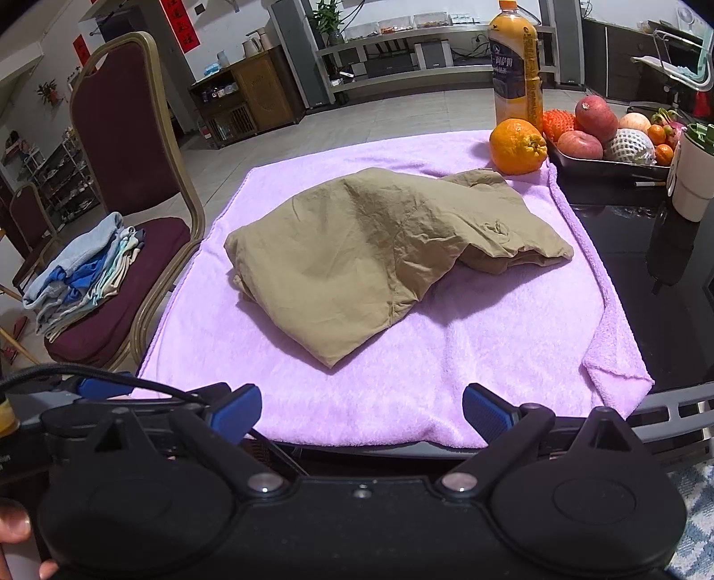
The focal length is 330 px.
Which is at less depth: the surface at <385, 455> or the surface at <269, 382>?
The surface at <385, 455>
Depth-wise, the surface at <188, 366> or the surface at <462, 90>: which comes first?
The surface at <188, 366>
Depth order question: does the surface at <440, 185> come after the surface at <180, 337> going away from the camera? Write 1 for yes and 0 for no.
0
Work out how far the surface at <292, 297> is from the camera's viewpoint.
0.371 metres
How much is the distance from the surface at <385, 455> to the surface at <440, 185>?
0.302 metres
